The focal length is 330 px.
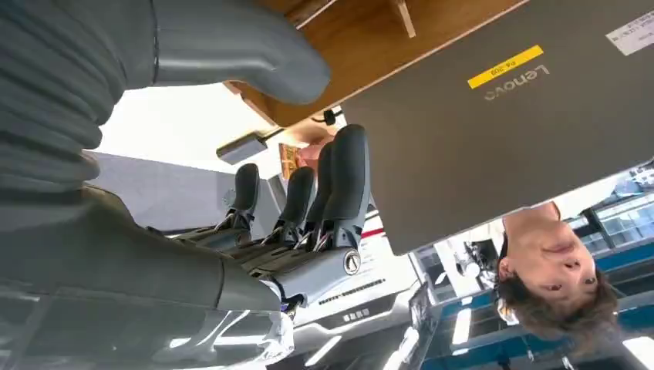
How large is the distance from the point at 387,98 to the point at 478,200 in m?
0.17

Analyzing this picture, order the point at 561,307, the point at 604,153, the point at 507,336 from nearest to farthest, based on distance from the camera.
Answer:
the point at 604,153 < the point at 561,307 < the point at 507,336

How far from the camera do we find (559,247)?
63.1 centimetres

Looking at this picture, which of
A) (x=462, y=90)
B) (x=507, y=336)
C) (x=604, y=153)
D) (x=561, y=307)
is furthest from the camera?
(x=507, y=336)

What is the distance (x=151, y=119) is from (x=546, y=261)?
707 mm

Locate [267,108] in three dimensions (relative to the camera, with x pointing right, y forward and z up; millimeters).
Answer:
(-39, 216, 51)

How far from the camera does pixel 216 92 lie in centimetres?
37.7

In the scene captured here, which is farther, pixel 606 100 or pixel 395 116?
pixel 395 116

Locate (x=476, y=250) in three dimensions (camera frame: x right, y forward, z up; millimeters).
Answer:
(803, 1797, -339)

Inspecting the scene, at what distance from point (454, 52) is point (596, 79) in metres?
0.14

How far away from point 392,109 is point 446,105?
0.06 meters

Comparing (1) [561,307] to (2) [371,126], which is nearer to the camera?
(2) [371,126]

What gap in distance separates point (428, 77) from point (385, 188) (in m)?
0.14

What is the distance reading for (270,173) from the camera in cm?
71.2

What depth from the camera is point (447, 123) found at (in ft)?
1.17

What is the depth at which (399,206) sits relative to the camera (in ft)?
1.16

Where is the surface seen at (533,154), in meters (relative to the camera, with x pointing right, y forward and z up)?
(0.192, 0.309, 0.031)

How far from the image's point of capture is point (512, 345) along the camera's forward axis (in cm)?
347.8

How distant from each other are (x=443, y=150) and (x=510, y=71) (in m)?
0.11

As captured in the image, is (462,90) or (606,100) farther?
(462,90)

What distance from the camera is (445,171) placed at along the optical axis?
343 mm

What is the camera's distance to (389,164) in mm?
375

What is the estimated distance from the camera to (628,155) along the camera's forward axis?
0.27 m
